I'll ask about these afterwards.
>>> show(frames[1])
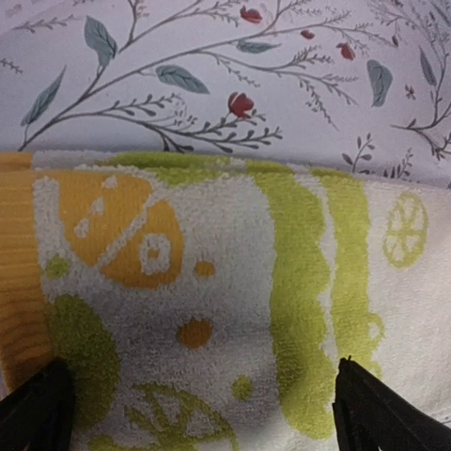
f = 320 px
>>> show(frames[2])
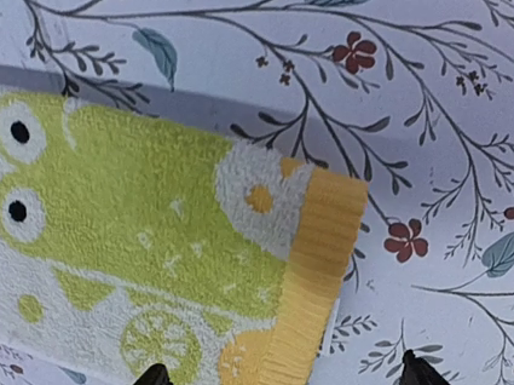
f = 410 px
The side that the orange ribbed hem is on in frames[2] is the right.
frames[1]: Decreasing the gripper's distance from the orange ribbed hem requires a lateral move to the left.
